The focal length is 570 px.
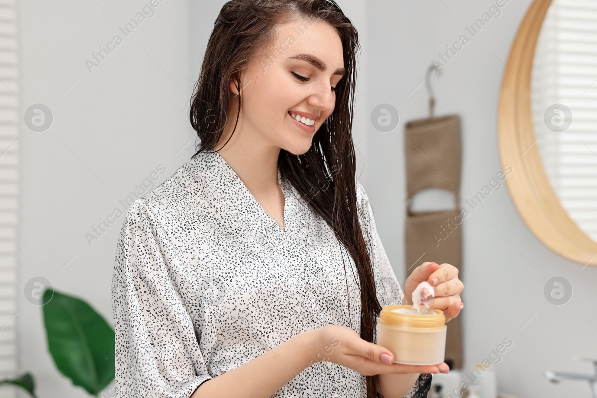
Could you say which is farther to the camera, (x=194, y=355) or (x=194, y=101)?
(x=194, y=101)

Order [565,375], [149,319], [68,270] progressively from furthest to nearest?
[68,270]
[565,375]
[149,319]

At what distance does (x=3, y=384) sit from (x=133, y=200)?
0.74m

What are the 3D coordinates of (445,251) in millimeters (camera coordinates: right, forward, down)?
(477, 1842, 170)

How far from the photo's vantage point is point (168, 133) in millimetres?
2233

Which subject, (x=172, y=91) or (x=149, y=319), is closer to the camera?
(x=149, y=319)

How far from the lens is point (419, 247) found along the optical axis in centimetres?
195

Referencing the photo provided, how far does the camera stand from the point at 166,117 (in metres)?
2.23

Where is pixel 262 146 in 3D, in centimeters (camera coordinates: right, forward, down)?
(-6, 97, -9)

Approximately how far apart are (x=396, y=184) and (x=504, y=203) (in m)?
0.52

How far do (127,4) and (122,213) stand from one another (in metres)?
0.79

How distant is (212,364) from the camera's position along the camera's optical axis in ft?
2.83

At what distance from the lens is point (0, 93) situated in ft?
6.29

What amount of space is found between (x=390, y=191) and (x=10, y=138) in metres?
1.35

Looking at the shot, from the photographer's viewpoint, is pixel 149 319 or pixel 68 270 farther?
pixel 68 270

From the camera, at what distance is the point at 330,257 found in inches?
37.9

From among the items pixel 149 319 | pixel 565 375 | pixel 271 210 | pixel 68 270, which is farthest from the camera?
pixel 68 270

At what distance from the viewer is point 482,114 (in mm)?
1719

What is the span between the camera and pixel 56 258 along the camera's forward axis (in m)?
1.97

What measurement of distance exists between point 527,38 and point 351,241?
92 centimetres

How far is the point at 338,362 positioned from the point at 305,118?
0.39m

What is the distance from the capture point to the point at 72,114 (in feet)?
6.63

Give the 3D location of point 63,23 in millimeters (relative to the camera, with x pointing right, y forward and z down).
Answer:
(-833, 2017, -622)
